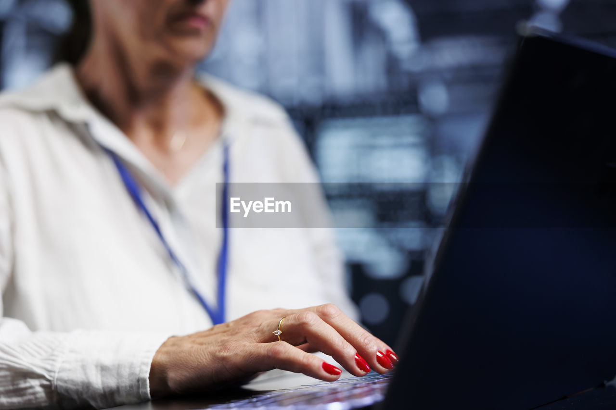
(1) How far is the blue lanyard from me, looking through this camera (centimetres)?
Solution: 72.0 cm
